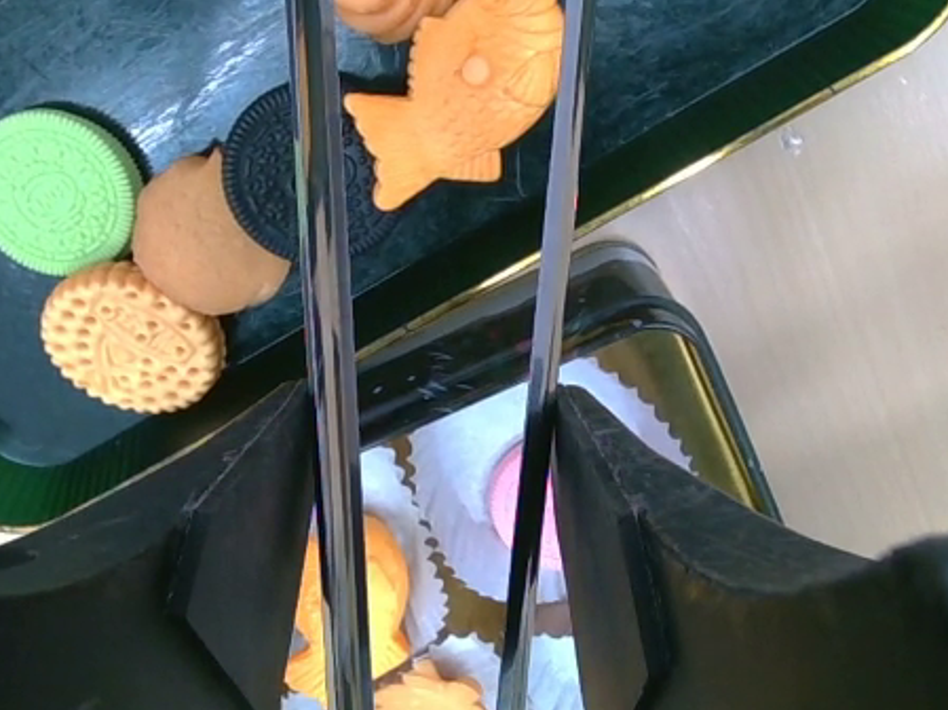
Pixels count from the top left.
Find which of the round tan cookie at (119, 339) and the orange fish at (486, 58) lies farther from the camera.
The round tan cookie sits farther back.
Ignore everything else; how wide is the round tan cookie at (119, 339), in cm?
4.7 cm
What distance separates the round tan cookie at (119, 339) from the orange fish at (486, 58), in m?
Best guess: 0.121 m.
